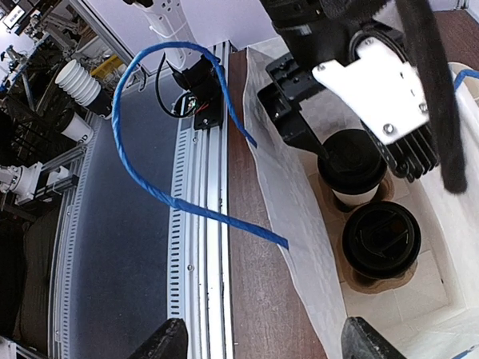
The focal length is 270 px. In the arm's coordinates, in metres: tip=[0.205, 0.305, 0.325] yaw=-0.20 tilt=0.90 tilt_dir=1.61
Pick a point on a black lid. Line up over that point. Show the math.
Black lid: at (382, 233)
Going straight down, the gripper lands at: (326, 315)
Error right in the image ≈ 0.076 m
Error up in the image ≈ 0.081 m
Image right, in the arm's axes = (cos(yaw), sin(yaw)) = (cos(-0.20), sin(-0.20)) = (0.980, -0.199)
Image up, in the arm's axes = (-sin(yaw), cos(yaw)) = (0.199, 0.980)
Move = error right · image right + error up · image up = 0.076 · (0.980, -0.199) + 0.081 · (0.199, 0.980) = (0.091, 0.064) m
Target = tip + move = (0.205, 0.305) + (0.091, 0.064) = (0.296, 0.369) m
Distance to move = √(0.091² + 0.064²) = 0.111 m
Lined up already (within 0.02 m)? 0.111 ≥ 0.02, so no
